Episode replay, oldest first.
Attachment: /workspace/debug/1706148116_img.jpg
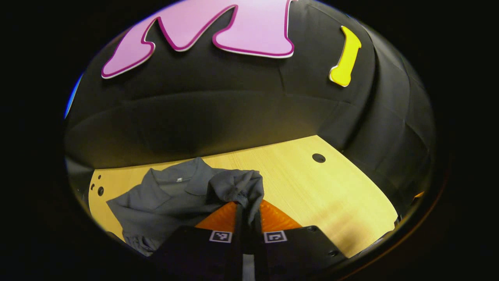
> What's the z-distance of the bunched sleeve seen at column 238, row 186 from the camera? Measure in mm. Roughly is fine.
140
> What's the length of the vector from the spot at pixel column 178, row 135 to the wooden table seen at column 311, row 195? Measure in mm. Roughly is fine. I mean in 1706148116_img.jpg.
368
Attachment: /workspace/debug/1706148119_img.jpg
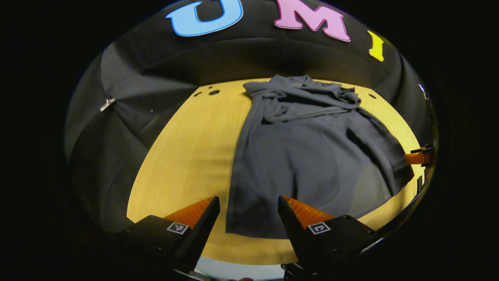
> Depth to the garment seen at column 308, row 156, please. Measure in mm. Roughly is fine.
237
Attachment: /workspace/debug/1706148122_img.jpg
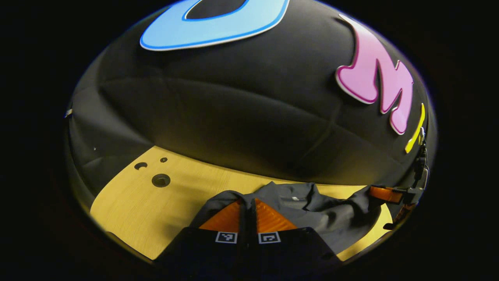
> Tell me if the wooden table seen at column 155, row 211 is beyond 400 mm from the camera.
No
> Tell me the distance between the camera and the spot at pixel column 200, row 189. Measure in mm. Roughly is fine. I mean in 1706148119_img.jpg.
214
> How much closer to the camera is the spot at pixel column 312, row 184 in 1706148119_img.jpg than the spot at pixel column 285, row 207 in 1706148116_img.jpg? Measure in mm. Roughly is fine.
51
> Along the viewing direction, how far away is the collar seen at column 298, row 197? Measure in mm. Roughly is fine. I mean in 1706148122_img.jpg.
303
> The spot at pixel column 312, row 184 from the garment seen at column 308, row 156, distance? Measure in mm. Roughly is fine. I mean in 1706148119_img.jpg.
70
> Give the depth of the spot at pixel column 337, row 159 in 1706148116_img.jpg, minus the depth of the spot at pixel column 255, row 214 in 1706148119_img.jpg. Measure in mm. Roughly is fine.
219
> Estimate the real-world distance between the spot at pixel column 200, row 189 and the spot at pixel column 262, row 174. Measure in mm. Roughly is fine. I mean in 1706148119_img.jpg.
124
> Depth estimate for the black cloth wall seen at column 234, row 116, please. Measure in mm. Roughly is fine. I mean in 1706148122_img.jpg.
219
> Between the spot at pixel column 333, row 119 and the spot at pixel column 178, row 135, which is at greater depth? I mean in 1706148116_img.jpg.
spot at pixel column 333, row 119
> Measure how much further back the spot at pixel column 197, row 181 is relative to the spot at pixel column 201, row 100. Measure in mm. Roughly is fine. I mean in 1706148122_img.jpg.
100
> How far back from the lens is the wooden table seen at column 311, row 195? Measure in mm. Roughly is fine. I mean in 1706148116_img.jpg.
268
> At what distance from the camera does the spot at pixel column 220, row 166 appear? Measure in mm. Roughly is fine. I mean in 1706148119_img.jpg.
245
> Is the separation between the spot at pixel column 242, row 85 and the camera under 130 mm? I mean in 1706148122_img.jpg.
No
